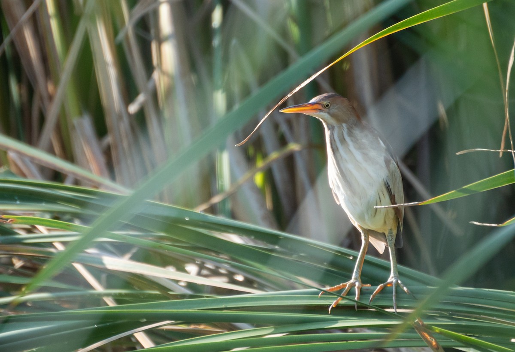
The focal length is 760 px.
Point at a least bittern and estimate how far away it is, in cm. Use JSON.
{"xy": [361, 184], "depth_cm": 76.7}
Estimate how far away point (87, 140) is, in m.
0.949
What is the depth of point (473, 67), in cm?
85.4
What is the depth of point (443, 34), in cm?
85.4
